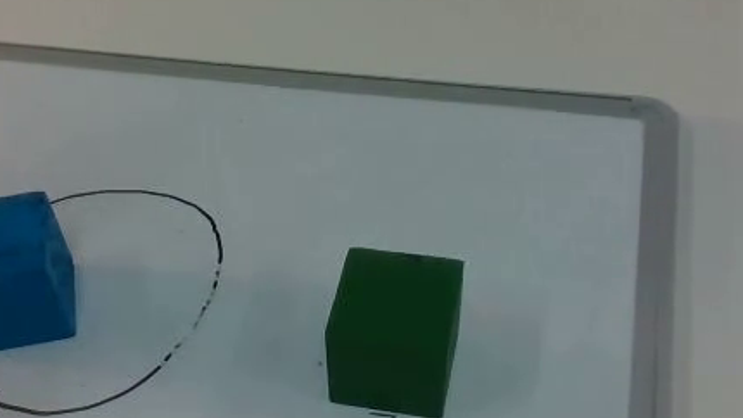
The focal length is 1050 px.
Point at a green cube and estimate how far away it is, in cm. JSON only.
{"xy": [396, 332], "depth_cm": 40.8}
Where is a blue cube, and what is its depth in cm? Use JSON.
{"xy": [0, 273], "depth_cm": 44.3}
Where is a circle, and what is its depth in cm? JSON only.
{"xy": [206, 253], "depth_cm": 51.4}
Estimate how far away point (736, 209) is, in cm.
51.5
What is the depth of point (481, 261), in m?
0.499
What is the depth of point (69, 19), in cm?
65.7
